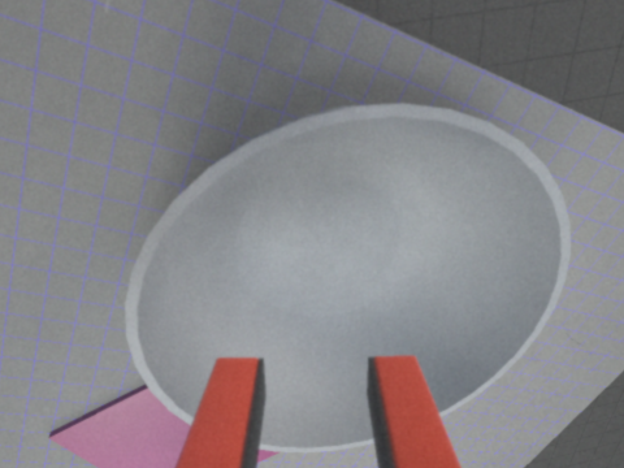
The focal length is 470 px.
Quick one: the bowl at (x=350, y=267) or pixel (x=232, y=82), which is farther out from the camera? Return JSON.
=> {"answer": "bowl at (x=350, y=267)"}
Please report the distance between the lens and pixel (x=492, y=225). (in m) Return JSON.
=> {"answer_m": 0.157}
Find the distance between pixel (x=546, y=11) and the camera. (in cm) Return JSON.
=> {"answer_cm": 14.4}
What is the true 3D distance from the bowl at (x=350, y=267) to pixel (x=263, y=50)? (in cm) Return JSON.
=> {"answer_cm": 8.6}
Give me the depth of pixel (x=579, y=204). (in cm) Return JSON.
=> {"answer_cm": 19.0}
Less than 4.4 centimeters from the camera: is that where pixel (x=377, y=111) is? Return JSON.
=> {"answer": false}
